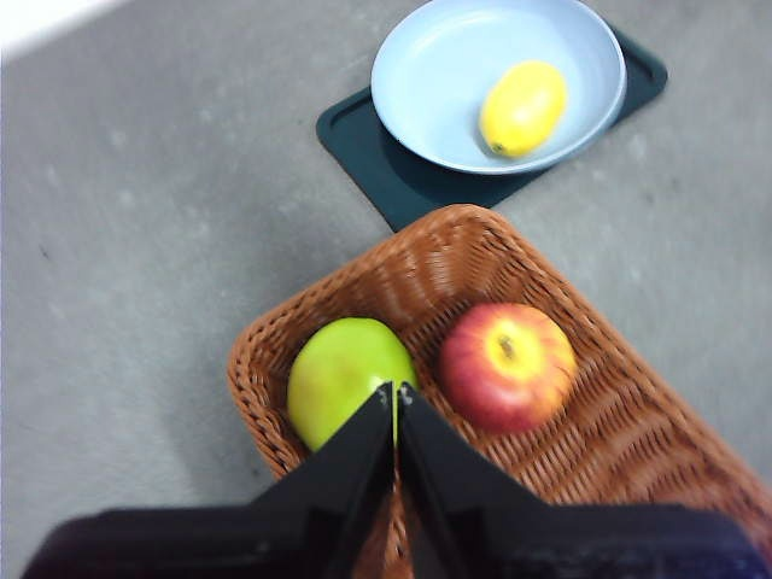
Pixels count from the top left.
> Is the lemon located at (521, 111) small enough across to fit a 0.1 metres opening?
Yes
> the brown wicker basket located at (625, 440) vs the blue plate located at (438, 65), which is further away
The blue plate
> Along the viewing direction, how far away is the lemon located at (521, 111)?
0.405 metres
